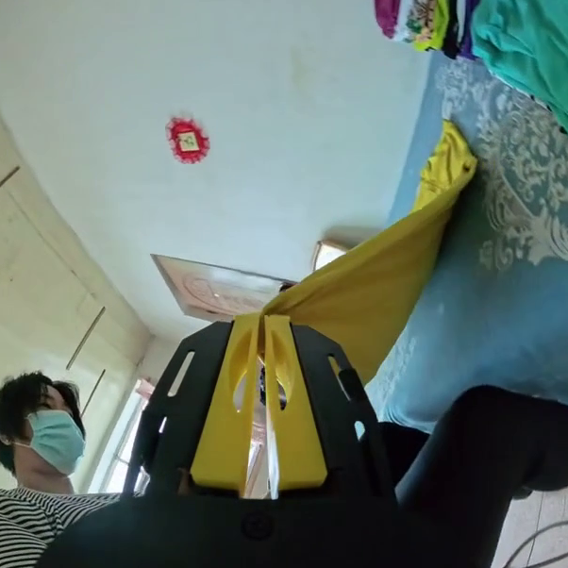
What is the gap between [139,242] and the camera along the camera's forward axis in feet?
8.71

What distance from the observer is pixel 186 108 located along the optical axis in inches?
55.24

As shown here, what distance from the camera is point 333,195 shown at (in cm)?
175.0

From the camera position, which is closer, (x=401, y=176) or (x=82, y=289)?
(x=401, y=176)

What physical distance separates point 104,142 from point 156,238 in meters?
1.11

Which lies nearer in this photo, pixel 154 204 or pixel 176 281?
pixel 154 204

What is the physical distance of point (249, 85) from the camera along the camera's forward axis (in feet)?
4.09

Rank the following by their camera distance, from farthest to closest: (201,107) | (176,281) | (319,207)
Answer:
(176,281)
(319,207)
(201,107)

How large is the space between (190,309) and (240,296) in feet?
3.45

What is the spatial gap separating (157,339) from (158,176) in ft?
12.87

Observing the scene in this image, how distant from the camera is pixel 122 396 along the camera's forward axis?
13.024 ft

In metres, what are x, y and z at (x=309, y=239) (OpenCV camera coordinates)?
(0.209, -0.363, 2.128)

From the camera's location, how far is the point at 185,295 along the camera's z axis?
11.569 ft

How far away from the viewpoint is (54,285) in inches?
100.67

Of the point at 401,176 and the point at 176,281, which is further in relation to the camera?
the point at 176,281

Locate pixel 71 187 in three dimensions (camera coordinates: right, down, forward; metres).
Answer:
(-2.090, -1.063, 2.054)

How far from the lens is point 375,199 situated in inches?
65.88

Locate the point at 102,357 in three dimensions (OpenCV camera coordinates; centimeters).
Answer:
(-293.8, 110.5, 352.1)

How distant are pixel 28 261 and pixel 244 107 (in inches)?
113.09

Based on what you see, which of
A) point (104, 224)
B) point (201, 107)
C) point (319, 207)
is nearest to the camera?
point (201, 107)

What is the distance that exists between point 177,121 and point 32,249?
93.24 inches

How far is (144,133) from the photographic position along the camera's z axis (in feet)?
5.15

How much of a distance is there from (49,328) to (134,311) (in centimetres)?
175.7
